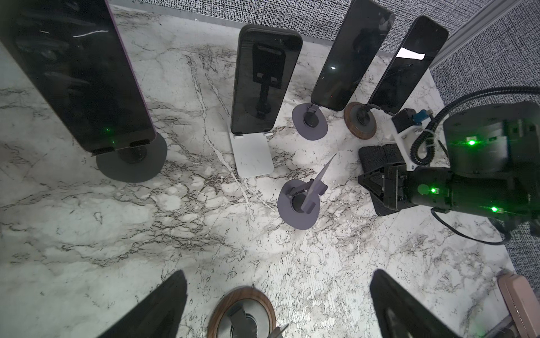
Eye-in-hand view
Query: If the dark phone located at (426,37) swapped spots with whatever lies at the centre of the frame, would the centre item head right or left?
Result: Right.
Query: To extend this photo's scene beyond the dark phone, continuing away from the gripper, should I add canvas on the left or right edge?
Result: Right.
